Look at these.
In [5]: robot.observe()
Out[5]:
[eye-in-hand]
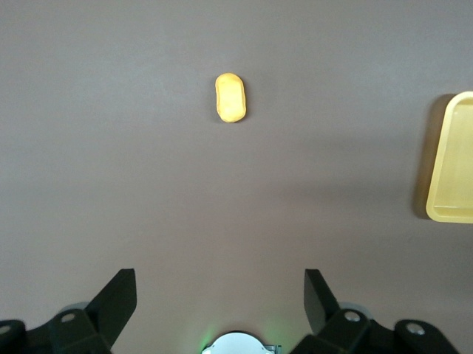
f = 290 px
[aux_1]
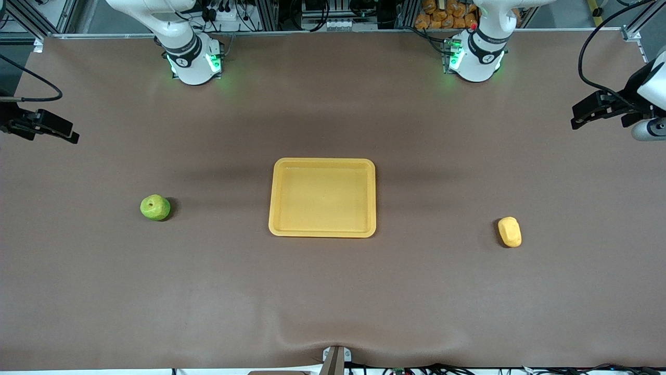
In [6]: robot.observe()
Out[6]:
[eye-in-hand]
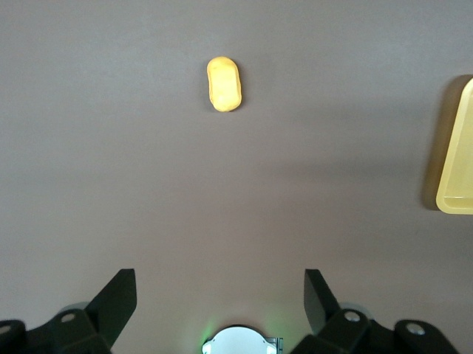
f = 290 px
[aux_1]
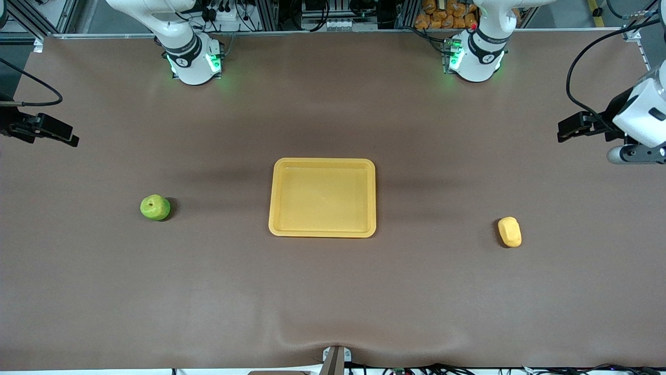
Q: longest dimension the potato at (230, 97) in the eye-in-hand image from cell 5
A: 89 mm
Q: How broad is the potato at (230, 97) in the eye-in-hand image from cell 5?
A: 56 mm
